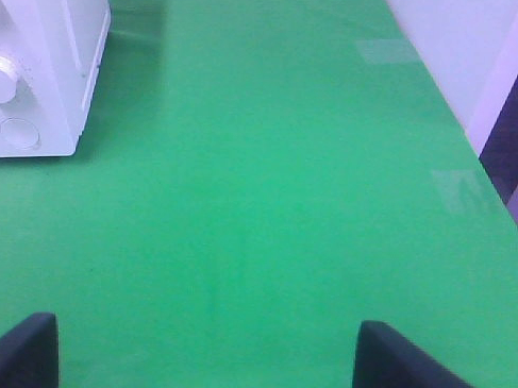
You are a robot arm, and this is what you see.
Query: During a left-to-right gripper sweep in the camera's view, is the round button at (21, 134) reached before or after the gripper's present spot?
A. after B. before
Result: B
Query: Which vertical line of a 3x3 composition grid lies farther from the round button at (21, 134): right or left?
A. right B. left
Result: A
